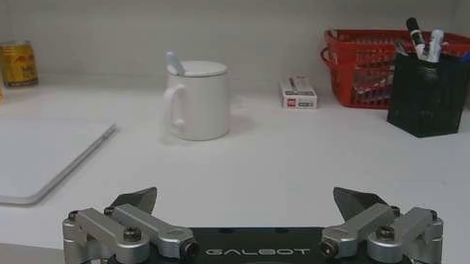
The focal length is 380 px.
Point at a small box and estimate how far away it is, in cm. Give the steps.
Pixel: (299, 94)
Opposite edges: (281, 92), (315, 92)
Apparent size = 315 - 281 = 34 px
Physical size ≈ 6.0 cm
Depth = focal length × physical size / apparent size = 380 × 6.0 / 34 = 67.1 cm
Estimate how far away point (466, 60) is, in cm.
51.4
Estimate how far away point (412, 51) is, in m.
0.571
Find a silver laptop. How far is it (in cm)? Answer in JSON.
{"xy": [4, 156], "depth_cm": 44.2}
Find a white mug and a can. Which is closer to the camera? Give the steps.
White mug: pixel (198, 99), depth ≈ 50.0 cm
Can: pixel (16, 62), depth ≈ 73.4 cm
Depths: 50.0 < 73.4
Answer: white mug
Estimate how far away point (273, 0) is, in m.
0.769
